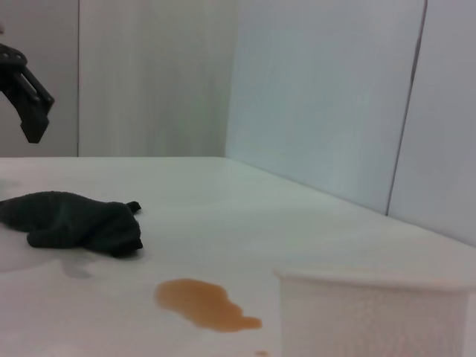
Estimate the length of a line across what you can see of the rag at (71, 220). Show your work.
True size ≈ 4.7 cm
Edges: (68, 248), (75, 194)
Size in the image = √((75 − 68)² + (248 − 194)²) = 54 px
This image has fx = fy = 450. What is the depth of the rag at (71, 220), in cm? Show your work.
Depth = focal length × true size ÷ size in the image = 450 × 4.7 ÷ 54 = 39.2 cm
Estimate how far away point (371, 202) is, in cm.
60.3
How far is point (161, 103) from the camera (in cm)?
133.7
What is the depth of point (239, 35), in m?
0.804
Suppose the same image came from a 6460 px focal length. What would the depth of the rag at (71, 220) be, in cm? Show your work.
Depth = focal length × true size ÷ size in the image = 6460 × 4.7 ÷ 54 = 562.3 cm
